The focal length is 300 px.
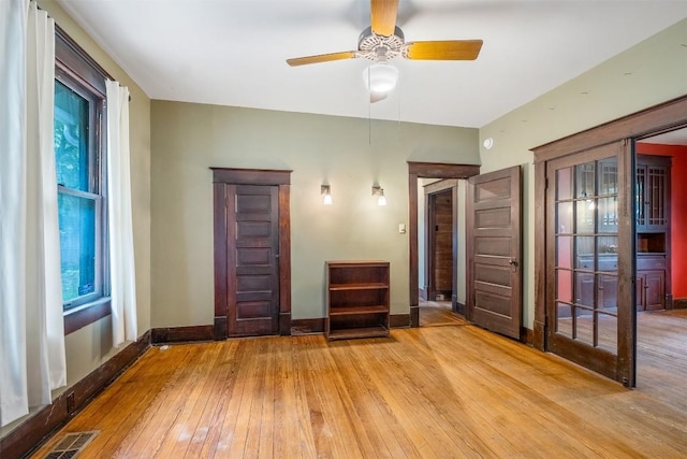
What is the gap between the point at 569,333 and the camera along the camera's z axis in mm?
3184

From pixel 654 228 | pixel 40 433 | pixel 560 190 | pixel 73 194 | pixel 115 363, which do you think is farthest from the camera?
pixel 654 228

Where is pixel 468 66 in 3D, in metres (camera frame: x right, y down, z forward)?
(1.18, -1.54, 2.88)

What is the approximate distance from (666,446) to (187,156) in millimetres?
4885

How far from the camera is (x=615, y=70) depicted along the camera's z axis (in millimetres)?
2736

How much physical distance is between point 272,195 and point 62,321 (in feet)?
7.84

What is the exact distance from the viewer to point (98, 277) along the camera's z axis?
2.71 meters

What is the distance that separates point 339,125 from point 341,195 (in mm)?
954

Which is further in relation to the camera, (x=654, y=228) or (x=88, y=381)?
(x=654, y=228)

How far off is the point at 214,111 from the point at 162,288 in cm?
227

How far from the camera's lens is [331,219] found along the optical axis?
4.13 m

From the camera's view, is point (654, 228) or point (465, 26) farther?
point (654, 228)

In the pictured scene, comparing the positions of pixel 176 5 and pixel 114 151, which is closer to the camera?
pixel 176 5

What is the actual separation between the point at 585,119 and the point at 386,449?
134 inches

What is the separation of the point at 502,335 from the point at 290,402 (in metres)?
2.95

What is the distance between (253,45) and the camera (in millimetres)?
2582

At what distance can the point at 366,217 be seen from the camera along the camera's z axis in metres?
4.25

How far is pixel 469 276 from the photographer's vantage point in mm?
4508

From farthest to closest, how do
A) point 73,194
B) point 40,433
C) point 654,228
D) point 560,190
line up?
point 654,228 → point 560,190 → point 73,194 → point 40,433

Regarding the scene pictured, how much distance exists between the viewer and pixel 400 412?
2258 millimetres

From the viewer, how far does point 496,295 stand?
4.06 m

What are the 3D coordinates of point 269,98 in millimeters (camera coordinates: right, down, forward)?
(-872, -1552, 3609)

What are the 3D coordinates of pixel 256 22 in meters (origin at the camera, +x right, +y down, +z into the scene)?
(-0.66, -1.56, 2.29)
